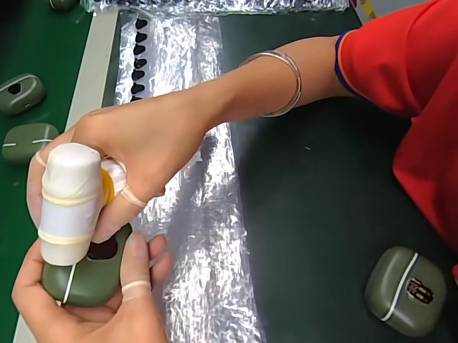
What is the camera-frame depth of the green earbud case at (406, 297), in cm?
25.0
